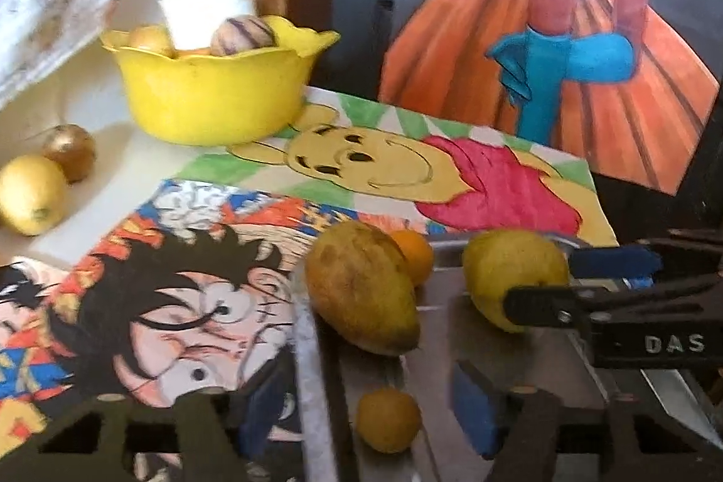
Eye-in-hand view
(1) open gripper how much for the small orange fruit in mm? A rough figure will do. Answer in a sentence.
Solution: My estimate is 28mm.
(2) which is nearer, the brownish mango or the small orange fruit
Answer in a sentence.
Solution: The nearer one is the small orange fruit.
